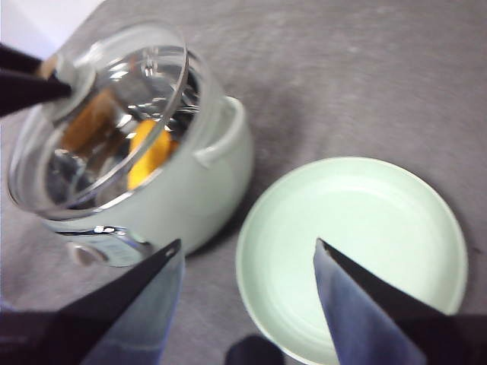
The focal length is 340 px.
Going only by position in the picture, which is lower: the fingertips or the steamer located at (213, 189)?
the fingertips
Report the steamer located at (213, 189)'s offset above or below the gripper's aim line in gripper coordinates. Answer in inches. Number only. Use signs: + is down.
+2.3
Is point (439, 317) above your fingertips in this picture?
nope
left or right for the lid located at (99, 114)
left
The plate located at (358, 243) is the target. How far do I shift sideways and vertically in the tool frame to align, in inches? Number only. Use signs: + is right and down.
(+4.1, +4.0)
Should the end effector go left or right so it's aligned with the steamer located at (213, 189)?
left
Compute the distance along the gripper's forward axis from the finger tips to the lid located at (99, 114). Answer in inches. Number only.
12.1
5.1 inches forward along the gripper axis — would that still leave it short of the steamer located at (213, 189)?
yep
